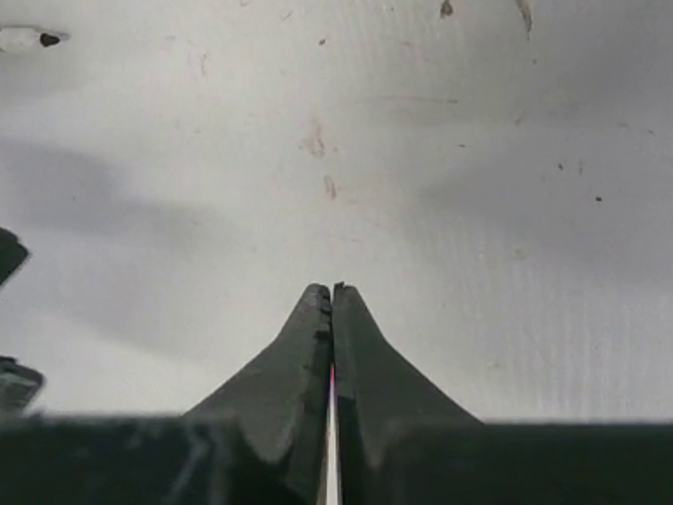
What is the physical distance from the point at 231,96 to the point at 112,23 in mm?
50

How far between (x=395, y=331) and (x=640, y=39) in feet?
0.34

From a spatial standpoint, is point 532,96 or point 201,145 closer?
point 532,96

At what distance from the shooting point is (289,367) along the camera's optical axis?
9.6 centimetres

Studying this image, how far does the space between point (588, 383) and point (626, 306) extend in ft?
0.08

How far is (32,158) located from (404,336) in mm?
166

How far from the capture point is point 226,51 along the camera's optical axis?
18.9 centimetres

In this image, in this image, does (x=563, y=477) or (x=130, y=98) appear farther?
(x=130, y=98)

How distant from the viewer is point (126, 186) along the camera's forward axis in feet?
0.79

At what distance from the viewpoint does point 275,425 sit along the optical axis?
0.246 feet

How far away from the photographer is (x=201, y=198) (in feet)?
0.73

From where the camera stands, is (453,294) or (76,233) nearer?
(453,294)

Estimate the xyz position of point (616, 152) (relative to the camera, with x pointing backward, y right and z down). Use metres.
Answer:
(-0.143, 0.060, -0.021)

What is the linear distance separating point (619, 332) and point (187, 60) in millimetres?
140

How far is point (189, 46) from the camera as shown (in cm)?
19.6

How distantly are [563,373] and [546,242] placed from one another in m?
0.04

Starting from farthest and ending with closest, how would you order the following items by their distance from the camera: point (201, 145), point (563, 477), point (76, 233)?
point (76, 233), point (201, 145), point (563, 477)

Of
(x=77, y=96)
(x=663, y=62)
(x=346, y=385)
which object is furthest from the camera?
(x=77, y=96)

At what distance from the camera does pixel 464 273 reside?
0.18 meters

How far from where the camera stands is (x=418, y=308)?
0.628 feet

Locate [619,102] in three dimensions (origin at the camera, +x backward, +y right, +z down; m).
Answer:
(-0.138, 0.059, -0.031)

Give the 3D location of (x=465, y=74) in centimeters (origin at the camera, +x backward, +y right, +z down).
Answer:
(-15.4, 3.0, -4.1)

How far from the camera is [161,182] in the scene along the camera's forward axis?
22.9 cm
